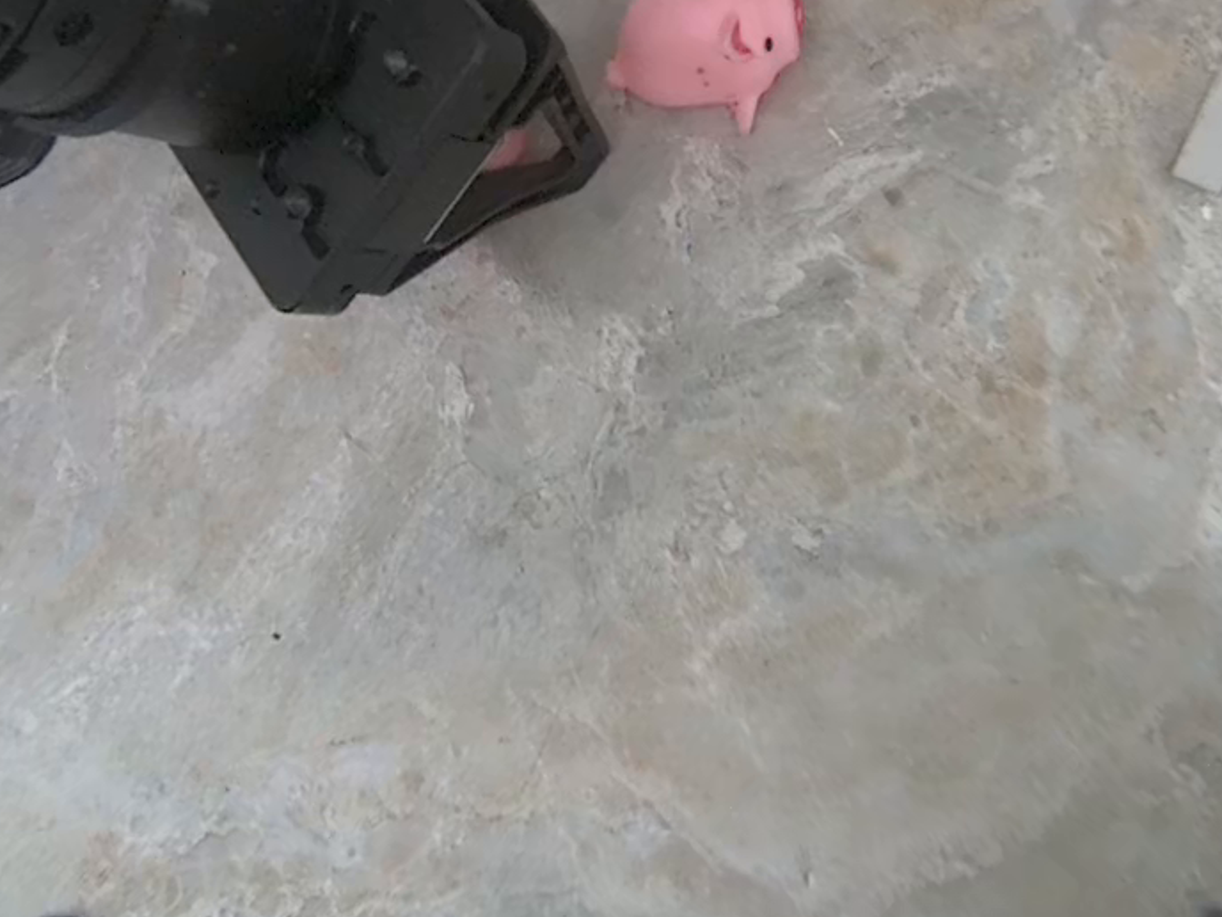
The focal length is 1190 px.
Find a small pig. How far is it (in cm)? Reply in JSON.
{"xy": [709, 32], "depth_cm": 29.2}
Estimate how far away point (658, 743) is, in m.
0.250
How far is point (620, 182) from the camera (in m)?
0.308
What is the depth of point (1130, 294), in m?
0.277
